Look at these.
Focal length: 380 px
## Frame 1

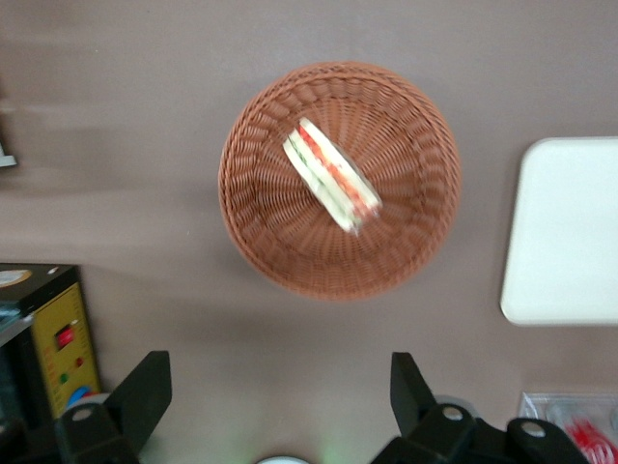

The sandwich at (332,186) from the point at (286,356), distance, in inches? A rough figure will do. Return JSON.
{"result_in": 12}
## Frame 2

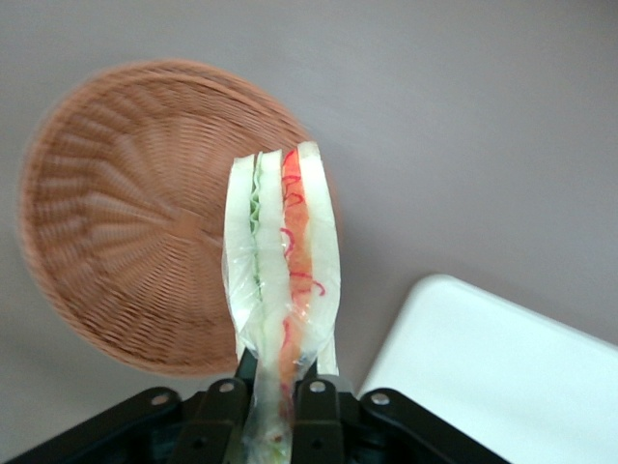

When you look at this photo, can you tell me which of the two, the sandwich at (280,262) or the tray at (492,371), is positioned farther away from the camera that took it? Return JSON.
{"result": "tray"}
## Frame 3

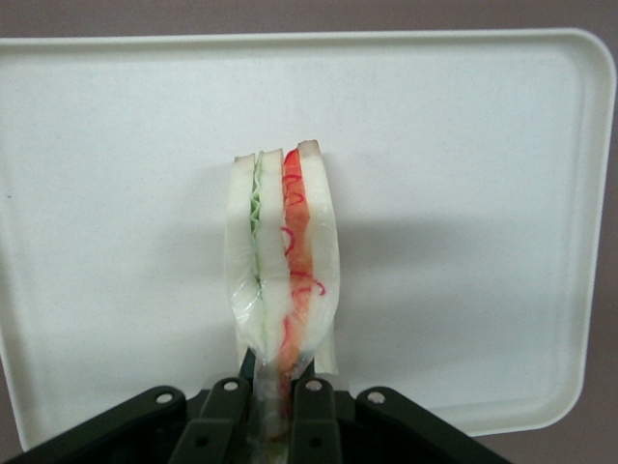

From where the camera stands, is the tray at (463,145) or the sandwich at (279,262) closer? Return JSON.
{"result": "sandwich"}
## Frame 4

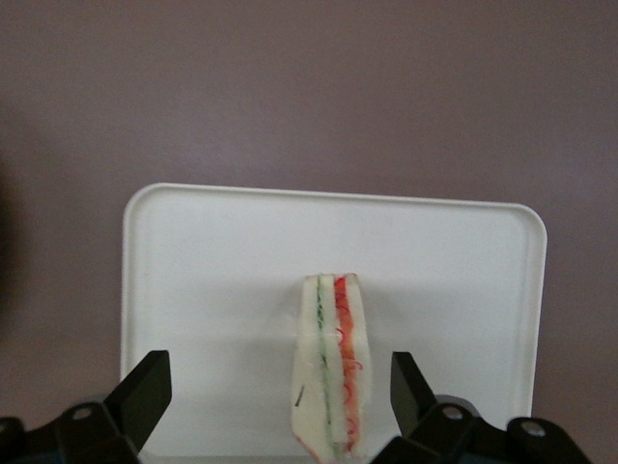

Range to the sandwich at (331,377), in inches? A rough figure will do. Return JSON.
{"result_in": 10}
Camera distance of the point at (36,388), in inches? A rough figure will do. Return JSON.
{"result_in": 13}
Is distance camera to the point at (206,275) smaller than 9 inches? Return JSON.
{"result": false}
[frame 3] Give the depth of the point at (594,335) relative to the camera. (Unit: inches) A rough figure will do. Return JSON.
{"result_in": 11}
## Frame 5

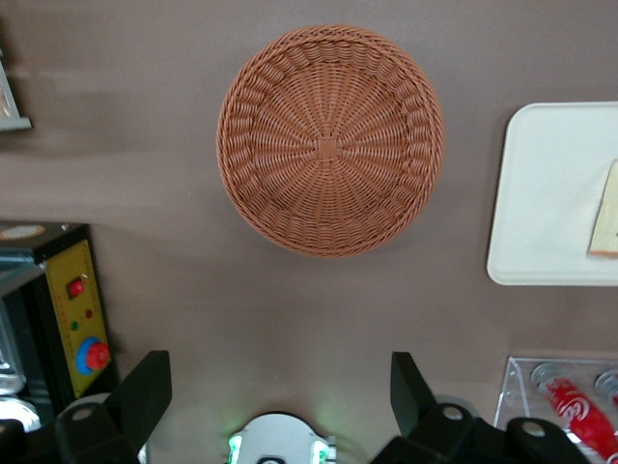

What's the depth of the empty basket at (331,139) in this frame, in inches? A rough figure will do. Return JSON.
{"result_in": 20}
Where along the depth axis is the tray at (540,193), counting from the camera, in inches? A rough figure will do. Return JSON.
{"result_in": 21}
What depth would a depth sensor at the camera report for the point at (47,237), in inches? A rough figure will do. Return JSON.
{"result_in": 21}
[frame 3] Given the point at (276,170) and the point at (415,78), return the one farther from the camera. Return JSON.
{"result": "point at (415,78)"}
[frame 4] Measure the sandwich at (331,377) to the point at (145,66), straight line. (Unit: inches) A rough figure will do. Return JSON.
{"result_in": 12}
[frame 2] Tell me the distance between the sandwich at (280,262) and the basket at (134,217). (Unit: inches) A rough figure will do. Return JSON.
{"result_in": 12}
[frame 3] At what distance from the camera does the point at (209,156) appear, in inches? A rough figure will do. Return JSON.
{"result_in": 9}
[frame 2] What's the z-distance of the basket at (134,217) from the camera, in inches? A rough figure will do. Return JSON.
{"result_in": 15}
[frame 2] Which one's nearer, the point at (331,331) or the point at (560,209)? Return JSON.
{"result": "point at (331,331)"}
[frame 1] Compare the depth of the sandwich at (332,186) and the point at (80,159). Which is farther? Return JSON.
{"result": "point at (80,159)"}
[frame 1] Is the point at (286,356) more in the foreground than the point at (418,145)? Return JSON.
{"result": false}
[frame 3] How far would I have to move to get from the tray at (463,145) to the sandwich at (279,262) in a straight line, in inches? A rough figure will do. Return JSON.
{"result_in": 6}
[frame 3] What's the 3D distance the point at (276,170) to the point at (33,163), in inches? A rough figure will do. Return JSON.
{"result_in": 6}
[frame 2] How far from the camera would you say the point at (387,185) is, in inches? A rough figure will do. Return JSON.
{"result_in": 15}
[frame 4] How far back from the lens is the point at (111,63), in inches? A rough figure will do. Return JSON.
{"result_in": 13}
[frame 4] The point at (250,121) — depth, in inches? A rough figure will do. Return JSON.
{"result_in": 13}
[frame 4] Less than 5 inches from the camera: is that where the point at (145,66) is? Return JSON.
{"result": false}
